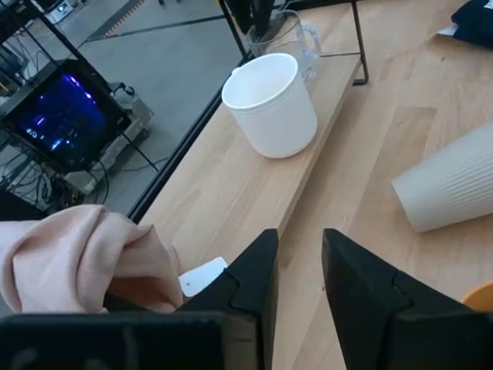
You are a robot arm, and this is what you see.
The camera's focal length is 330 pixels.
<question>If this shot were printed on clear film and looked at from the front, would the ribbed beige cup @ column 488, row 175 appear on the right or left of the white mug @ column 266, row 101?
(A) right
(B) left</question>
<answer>A</answer>
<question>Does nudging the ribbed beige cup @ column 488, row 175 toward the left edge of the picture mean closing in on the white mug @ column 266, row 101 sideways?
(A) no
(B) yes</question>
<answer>B</answer>
